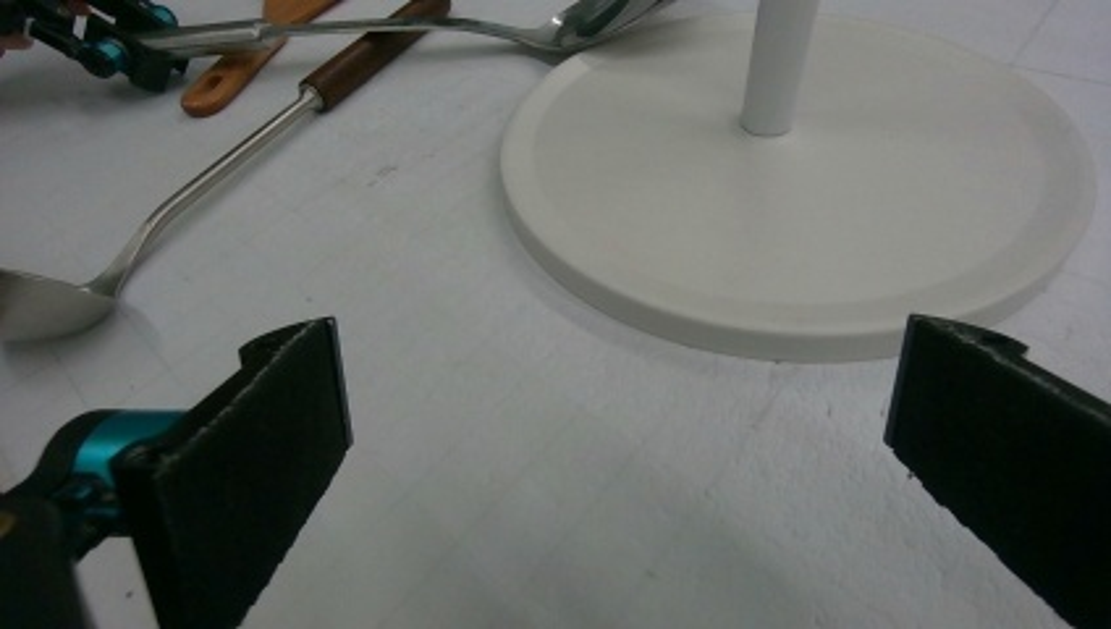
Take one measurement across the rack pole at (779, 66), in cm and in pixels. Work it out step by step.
Actual size ~ 1.8 cm
Endpoints: (749, 59), (800, 71)
Size in pixels = sqrt((800 - 749)**2 + (71 - 59)**2) = 52 px
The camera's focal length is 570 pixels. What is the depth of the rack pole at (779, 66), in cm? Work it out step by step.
Depth = focal length * actual size / size in pixels = 570 * 1.8 / 52 = 19.7 cm
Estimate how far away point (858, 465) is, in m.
0.138
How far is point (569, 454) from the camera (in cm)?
14.9
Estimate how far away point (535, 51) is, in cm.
30.9
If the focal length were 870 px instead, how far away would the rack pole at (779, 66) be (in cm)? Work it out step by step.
Depth = focal length * actual size / size in pixels = 870 * 1.8 / 52 = 30.1 cm
